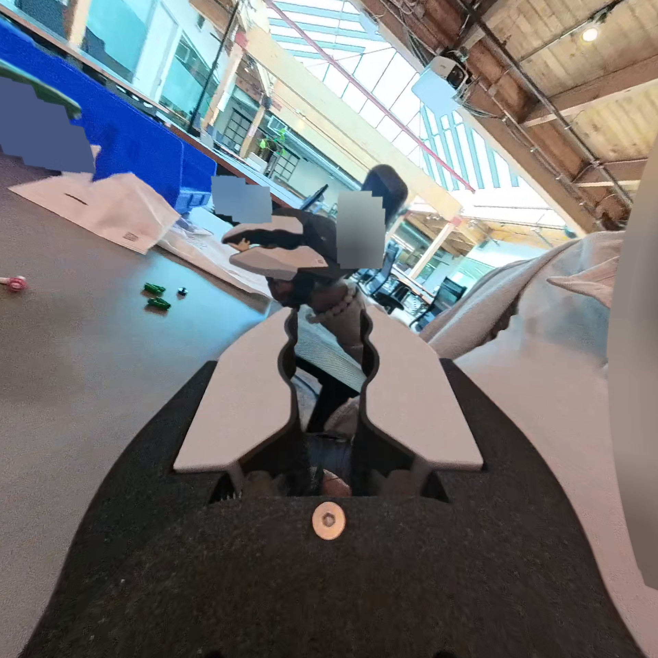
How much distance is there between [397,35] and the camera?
3.09 m

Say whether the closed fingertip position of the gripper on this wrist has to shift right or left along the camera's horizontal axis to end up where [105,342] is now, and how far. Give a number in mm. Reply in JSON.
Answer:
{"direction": "left", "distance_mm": 136}

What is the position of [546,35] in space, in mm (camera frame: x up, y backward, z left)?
(2776, -2608, -2054)

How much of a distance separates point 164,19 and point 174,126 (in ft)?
18.27

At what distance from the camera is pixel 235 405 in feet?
0.26

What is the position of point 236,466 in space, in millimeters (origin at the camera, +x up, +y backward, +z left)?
(-31, -63, 21)

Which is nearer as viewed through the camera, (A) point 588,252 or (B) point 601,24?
(A) point 588,252

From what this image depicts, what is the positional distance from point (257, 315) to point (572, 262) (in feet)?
1.10

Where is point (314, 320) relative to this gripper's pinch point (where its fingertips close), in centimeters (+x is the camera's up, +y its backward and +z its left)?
(0.2, -21.0, 2.0)

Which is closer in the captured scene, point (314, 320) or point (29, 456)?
point (29, 456)

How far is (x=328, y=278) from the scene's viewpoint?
10.34 inches

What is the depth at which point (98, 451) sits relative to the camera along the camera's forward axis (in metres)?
0.12

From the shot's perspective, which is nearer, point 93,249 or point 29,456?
point 29,456

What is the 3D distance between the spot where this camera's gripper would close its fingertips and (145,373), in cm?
11.8

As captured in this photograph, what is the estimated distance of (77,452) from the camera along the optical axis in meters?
0.11

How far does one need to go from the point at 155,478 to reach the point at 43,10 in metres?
4.37

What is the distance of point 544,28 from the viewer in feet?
8.46

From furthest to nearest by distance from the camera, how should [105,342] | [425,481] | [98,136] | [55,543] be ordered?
[98,136] → [105,342] → [55,543] → [425,481]

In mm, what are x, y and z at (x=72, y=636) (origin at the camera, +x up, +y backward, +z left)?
(-44, -40, 37)

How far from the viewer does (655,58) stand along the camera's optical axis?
223.9 cm

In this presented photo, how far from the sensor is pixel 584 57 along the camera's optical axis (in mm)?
2580

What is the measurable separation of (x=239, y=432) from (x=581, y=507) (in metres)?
0.20

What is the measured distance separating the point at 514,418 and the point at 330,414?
0.34 meters

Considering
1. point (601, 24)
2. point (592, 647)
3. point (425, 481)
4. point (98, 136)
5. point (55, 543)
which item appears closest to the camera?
point (592, 647)

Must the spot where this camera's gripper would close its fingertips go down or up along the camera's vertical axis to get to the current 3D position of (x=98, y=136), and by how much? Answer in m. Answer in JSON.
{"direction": "up", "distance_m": 0.206}

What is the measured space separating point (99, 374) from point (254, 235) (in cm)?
14.9

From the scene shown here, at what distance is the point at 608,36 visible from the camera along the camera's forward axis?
233.1 cm
